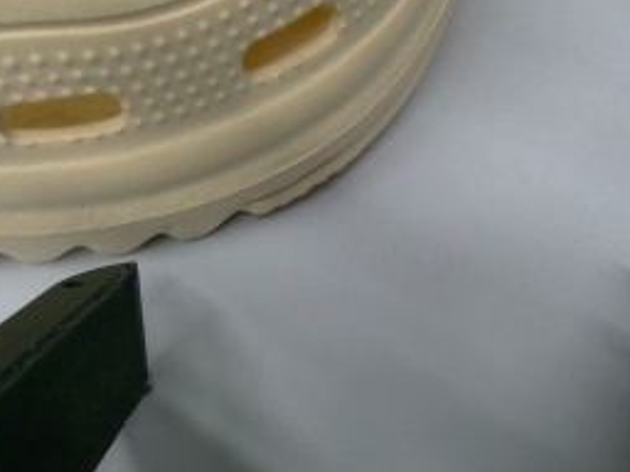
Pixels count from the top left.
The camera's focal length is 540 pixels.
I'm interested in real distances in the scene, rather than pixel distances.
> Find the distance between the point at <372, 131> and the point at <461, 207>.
2.7 cm
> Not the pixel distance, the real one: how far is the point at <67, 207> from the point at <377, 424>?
7.3 cm
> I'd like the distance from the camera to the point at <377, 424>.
10.3 cm
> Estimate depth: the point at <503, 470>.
9.7 cm
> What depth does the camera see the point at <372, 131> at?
12.6 cm
